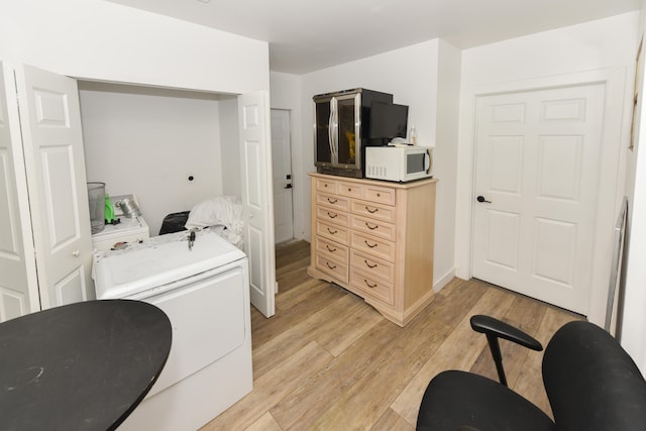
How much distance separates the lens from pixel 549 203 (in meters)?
2.92

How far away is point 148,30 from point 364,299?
2.80 meters

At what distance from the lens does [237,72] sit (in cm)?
276

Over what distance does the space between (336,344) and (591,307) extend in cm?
218

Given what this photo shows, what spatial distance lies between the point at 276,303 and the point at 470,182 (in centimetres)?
235

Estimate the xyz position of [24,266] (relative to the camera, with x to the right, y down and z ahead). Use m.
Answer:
(-1.49, 0.26, 1.60)

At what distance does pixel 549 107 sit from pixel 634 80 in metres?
0.58

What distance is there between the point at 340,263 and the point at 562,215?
2.07 metres

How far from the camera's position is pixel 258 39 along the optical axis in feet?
9.37

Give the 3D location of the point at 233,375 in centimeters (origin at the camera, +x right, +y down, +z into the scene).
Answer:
(-54, 97, 195)

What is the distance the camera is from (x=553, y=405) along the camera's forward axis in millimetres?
1134

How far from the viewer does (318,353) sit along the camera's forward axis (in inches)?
95.1

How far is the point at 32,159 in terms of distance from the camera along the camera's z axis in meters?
1.57

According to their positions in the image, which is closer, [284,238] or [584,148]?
[584,148]

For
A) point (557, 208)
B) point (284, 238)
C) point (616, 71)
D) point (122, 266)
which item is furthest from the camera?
point (284, 238)

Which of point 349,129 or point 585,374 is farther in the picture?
point 349,129

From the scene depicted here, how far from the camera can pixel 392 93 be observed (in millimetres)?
3217

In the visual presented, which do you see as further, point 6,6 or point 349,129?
point 349,129

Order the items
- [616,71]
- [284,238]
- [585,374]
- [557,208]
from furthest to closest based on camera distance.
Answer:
[284,238] > [557,208] > [616,71] > [585,374]

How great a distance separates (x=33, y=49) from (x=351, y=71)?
9.01 feet

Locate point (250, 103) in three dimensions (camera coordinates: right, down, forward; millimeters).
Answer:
(-603, -937, 2682)

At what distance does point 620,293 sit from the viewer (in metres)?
1.54

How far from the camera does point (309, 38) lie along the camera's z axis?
2.86 m
